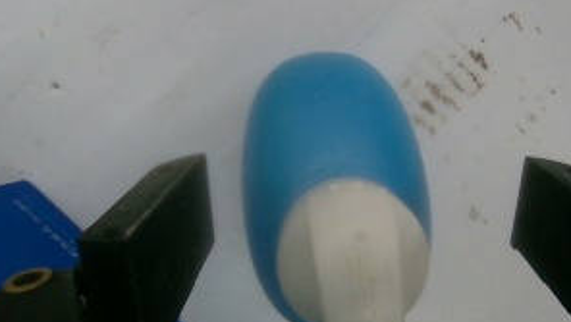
Checking: how far is the surface at (x=566, y=35) from my camera right now in centimetres?
It's about 26.0 cm away.
What's the z-distance of the surface at (x=226, y=6) from the camera in centimetres?
The camera is 26.3 cm from the surface at (x=226, y=6).
From this vantage point, how far off is the surface at (x=56, y=83) in centimetres?
Close to 27.1 cm.
What's the distance to the surface at (x=118, y=168) from the camera position in centimetres?
That's 27.7 cm.
Depth reading at the surface at (x=481, y=301) in centimetres?
I'd estimate 28.4 cm.
How far is the surface at (x=226, y=6) away from the surface at (x=566, y=35) in centimetres?
It comes to 22.1 cm.
For this image, determine the depth of the surface at (x=456, y=180). In centimetres, please.
Maybe 27.3 cm.
Checking: how far is the surface at (x=242, y=132) from my camera right now in centimetres?
Around 27.3 cm.
